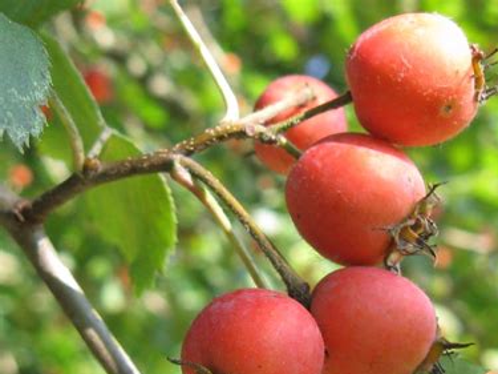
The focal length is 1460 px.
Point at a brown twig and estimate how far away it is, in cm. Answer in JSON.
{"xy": [197, 169], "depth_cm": 18.6}
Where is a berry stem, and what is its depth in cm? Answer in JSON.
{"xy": [252, 230], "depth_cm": 18.3}
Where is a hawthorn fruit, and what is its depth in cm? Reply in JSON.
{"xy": [252, 362], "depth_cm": 16.5}
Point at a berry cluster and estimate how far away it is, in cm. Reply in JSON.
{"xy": [347, 229], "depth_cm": 18.1}
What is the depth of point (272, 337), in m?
0.17
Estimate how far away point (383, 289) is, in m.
0.18
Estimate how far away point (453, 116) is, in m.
0.19
